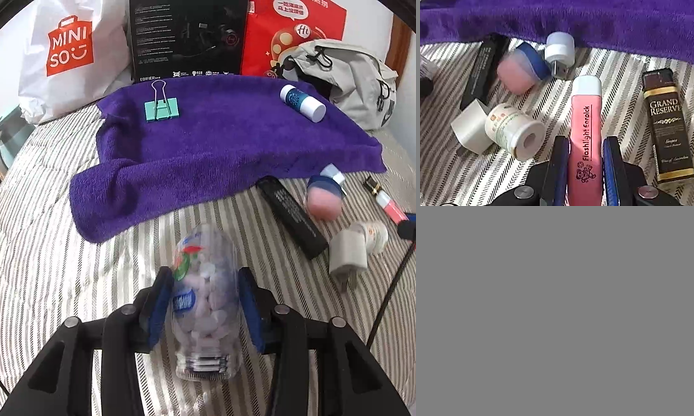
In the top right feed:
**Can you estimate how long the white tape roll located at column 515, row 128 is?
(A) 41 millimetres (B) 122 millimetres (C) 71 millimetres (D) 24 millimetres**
(A)

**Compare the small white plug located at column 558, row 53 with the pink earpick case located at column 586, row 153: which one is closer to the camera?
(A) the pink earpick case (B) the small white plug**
(A)

